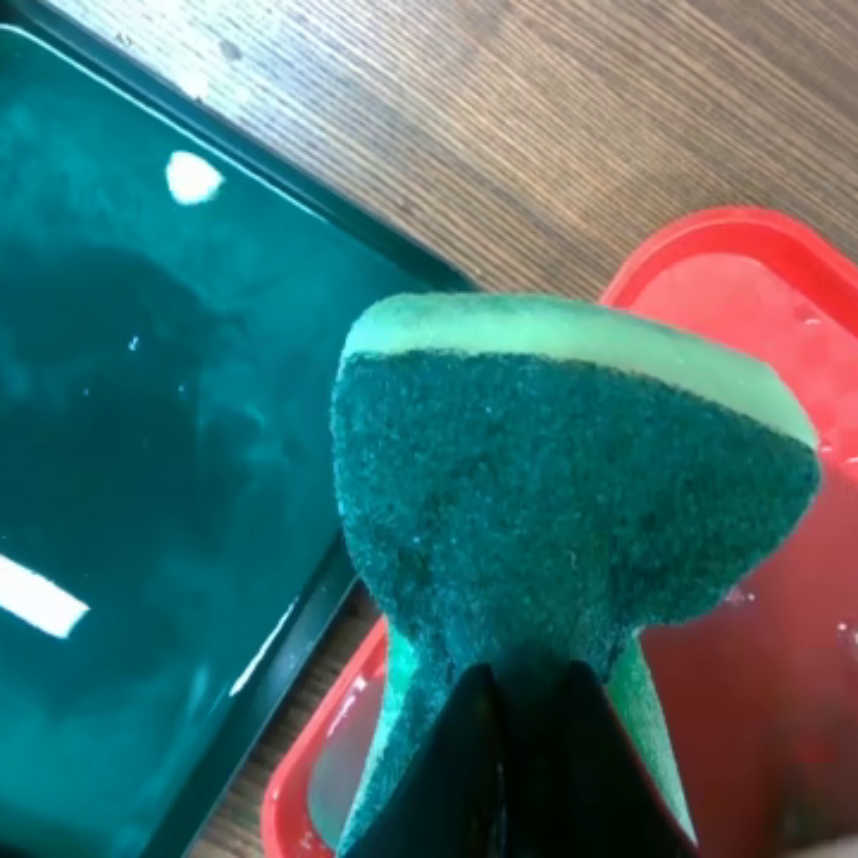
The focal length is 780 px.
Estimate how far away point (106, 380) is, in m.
0.246
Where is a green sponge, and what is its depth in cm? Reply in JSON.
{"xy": [575, 461], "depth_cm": 9.3}
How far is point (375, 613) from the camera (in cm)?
27.6
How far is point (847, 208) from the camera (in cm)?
27.5
